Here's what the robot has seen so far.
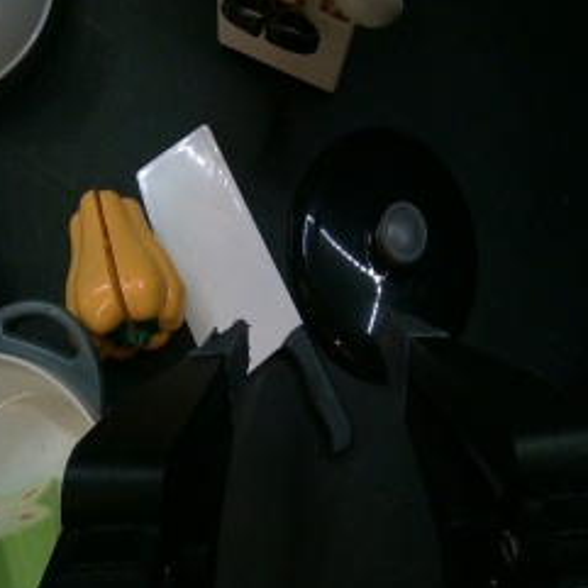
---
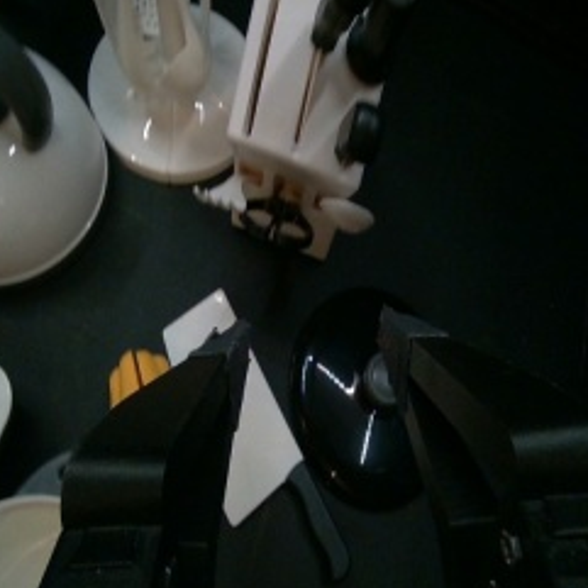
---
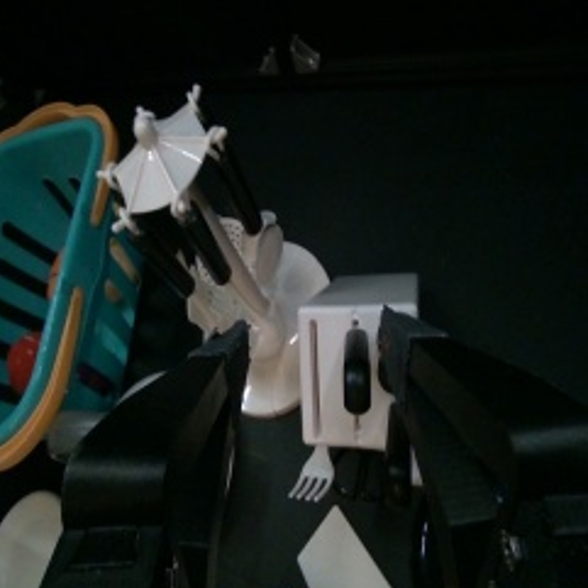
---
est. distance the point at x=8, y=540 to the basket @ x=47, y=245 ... 230 mm
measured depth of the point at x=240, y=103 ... 498 mm
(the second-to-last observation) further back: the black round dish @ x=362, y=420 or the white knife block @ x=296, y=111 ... The black round dish
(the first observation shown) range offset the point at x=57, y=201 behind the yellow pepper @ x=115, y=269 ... 42 mm
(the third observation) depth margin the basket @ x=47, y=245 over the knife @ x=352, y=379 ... 276 mm
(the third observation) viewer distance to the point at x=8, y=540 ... 371 mm
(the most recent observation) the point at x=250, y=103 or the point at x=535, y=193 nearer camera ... The point at x=535, y=193
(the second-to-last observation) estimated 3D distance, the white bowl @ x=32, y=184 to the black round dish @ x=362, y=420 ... 222 mm
